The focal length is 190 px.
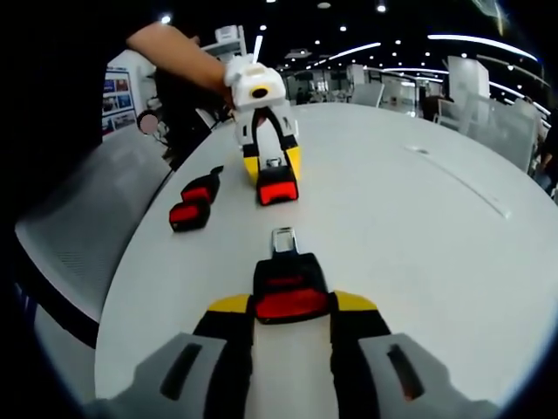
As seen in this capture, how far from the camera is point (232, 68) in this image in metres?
0.188

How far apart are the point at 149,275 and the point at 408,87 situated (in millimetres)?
6984

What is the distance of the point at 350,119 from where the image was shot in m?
0.669

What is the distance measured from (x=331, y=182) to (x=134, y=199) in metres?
0.387

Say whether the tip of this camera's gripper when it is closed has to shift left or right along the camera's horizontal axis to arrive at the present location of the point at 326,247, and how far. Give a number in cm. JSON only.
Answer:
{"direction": "right", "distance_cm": 3.4}

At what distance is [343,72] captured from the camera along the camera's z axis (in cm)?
466.6

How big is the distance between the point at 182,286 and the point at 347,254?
156 millimetres

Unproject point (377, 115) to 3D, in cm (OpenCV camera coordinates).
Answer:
(46.2, -49.0, 73.9)

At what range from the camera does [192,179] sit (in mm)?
363

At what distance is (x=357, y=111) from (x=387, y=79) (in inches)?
231.86

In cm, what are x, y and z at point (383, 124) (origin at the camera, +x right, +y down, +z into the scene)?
(37.0, -33.8, 56.5)

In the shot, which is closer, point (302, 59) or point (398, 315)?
point (398, 315)

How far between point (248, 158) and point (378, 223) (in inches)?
7.70

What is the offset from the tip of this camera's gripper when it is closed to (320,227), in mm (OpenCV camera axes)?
(32, -48, 61)

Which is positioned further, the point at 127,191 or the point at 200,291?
the point at 127,191

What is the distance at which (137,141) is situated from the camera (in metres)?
0.340

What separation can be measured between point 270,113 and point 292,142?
0.060 metres

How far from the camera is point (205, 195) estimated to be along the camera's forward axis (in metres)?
0.242

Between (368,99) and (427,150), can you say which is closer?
(427,150)

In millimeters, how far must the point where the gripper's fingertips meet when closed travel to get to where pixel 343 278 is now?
45

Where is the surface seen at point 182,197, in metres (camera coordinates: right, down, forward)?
(-0.149, -0.024, 0.239)

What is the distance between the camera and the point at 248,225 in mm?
206

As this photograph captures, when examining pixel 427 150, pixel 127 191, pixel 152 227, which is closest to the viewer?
pixel 152 227

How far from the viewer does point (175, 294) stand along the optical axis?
13.9 cm

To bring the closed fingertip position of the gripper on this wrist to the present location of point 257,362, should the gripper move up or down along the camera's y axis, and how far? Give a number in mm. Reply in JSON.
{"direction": "down", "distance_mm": 35}

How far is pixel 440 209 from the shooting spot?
6.87 inches

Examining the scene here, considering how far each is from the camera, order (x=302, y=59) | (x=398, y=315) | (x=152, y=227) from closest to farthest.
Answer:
(x=398, y=315) < (x=152, y=227) < (x=302, y=59)
